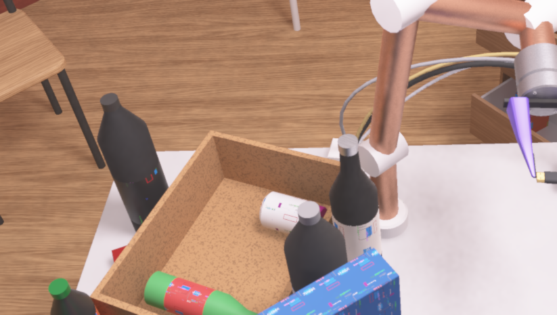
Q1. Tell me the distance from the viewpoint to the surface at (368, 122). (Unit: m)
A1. That's 1.47 m.

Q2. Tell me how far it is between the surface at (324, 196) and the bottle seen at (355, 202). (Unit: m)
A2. My estimate is 0.25 m.

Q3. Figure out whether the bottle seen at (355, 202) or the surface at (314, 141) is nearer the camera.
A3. The nearer one is the bottle seen at (355, 202).

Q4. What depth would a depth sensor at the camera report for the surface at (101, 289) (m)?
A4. Around 1.25 m.

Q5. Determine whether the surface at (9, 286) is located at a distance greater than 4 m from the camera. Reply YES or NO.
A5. NO

